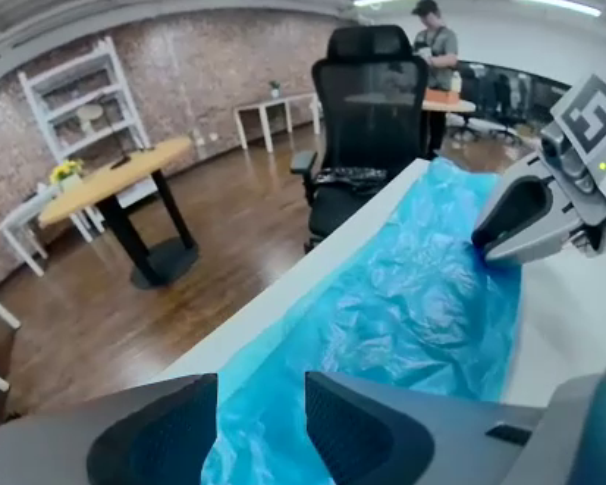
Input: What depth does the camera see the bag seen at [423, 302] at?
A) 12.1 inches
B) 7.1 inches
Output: B
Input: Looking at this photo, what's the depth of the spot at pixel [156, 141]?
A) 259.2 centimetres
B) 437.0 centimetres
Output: A
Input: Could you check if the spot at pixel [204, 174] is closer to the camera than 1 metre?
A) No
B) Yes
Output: A
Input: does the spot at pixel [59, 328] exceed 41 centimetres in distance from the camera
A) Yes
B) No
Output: A
